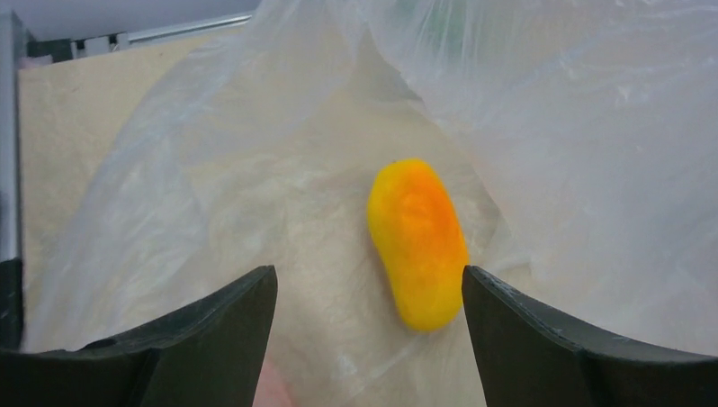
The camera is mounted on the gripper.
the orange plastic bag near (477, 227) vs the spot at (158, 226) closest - Can't see any orange plastic bag
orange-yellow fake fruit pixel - (417, 244)
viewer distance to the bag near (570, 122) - 358 millimetres
